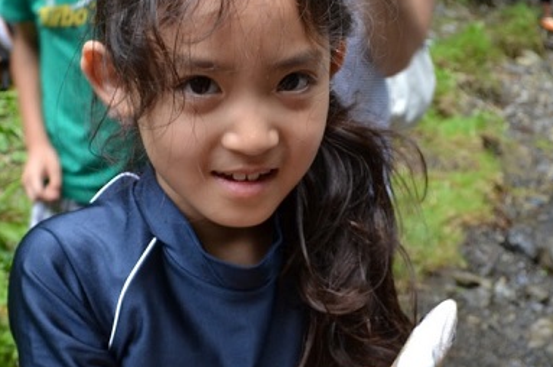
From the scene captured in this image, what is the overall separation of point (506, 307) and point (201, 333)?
3002 millimetres

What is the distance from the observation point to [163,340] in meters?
1.18

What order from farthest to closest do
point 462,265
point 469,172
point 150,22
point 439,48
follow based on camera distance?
point 439,48 → point 469,172 → point 462,265 → point 150,22

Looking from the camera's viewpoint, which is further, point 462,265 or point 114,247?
point 462,265

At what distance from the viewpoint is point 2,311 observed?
9.20 ft

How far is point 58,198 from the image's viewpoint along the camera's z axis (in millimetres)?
2324

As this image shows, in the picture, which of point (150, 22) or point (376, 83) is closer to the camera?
point (150, 22)

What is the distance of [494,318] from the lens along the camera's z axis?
3895 millimetres

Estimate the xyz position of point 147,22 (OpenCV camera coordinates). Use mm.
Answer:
(-145, -181, 1115)

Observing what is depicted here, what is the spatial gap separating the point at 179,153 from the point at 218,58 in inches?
4.9

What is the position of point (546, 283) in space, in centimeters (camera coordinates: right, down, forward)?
(117, 44, 426)

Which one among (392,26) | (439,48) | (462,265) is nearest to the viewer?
(392,26)

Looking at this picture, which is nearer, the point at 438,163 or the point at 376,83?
the point at 376,83

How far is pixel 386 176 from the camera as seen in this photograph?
1.48 m

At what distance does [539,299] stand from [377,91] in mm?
2327

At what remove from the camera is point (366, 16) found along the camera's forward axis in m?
1.46

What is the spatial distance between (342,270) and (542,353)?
8.57 ft

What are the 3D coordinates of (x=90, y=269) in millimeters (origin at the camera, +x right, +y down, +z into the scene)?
(-223, 103, 1165)

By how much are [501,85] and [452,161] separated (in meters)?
2.07

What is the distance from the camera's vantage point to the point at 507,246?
457 cm

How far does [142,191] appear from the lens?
1.26 m

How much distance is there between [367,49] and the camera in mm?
1620

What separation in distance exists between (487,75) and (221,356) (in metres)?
6.25
